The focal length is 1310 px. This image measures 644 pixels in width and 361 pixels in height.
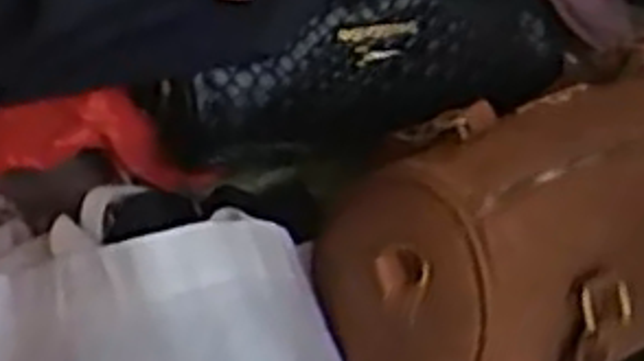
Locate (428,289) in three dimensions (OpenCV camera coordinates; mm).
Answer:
(45, 46, 557)

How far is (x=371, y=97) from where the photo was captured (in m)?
0.705

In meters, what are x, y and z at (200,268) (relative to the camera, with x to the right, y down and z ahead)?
(-0.052, 0.037, 0.559)

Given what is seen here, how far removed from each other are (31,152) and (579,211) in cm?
28.6

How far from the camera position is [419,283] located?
0.557m

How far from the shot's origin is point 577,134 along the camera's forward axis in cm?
59.5

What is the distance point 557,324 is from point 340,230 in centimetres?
10.4

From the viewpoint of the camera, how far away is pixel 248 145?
2.288 ft

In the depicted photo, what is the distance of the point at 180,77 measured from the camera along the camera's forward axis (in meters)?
0.676

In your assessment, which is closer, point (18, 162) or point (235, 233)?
point (235, 233)

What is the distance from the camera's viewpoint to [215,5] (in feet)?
2.144

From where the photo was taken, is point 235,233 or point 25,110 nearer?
point 235,233

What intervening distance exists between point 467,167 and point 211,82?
17.0 cm

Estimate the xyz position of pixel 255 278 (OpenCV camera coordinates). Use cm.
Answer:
(-2.9, 4.3, 56.9)

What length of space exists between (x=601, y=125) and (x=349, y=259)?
12.9 centimetres

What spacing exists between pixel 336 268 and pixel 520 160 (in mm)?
94

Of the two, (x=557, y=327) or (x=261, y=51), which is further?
(x=261, y=51)

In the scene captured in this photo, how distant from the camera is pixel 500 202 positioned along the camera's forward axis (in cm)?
54.2

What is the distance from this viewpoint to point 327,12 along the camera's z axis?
2.238ft

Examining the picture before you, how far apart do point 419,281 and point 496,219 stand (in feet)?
0.140

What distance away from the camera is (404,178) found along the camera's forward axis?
56.9 centimetres
